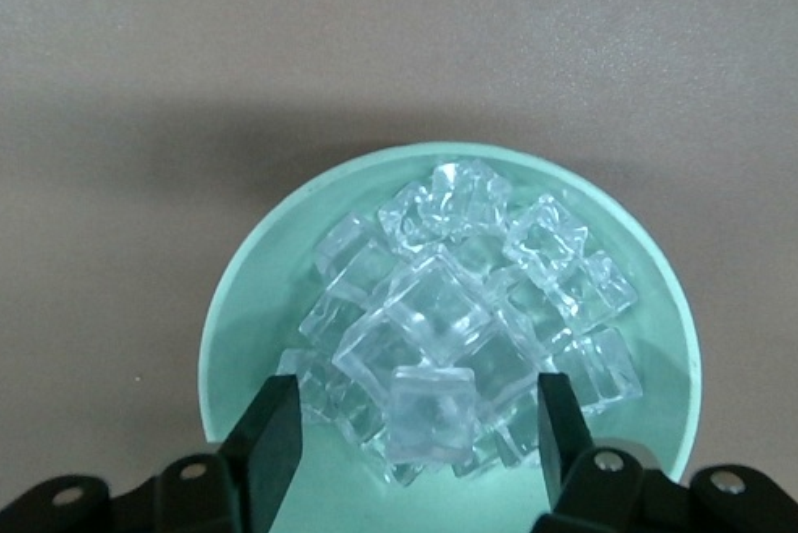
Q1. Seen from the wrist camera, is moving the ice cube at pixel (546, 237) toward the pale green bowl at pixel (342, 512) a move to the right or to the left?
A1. left

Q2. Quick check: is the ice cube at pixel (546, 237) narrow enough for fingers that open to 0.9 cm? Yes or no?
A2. No

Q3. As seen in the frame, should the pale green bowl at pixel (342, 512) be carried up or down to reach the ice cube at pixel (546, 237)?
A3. up

